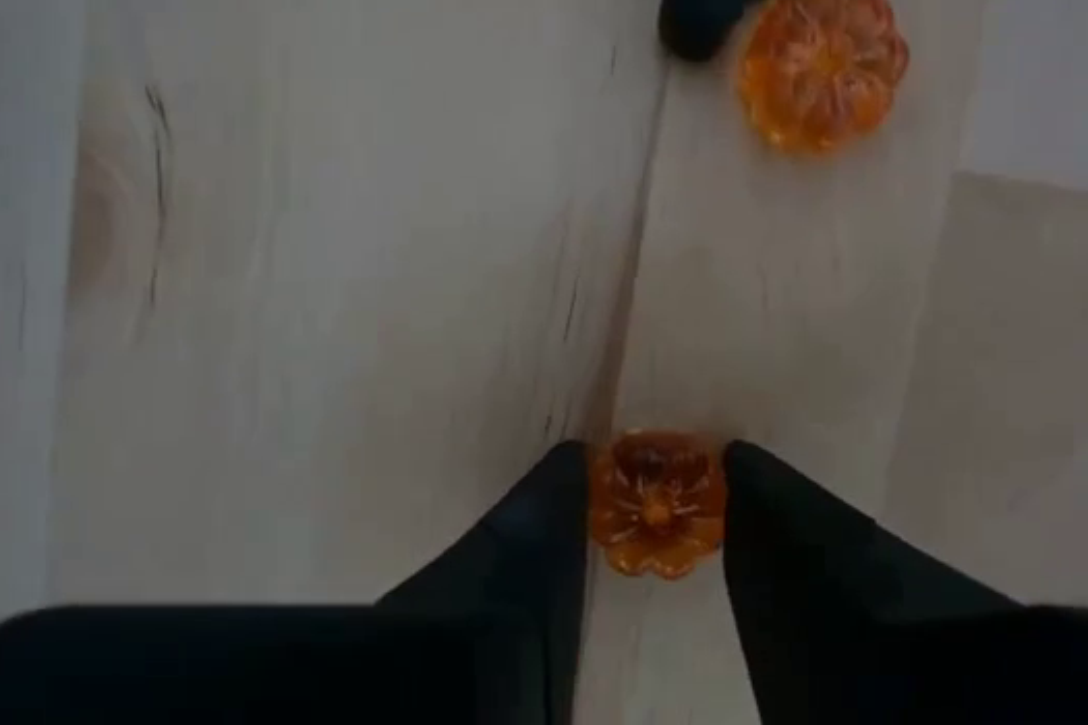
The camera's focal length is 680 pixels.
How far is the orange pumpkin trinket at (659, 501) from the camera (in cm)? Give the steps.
True size ≈ 2.2 cm
Endpoints: (659, 431), (659, 574)
Size in the image = 574 - 431 = 143 px
Distance = focal length × true size / size in the image = 680 × 2.2 / 143 = 10.5 cm
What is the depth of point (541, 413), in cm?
11.2
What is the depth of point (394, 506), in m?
0.114
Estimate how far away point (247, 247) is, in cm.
11.0
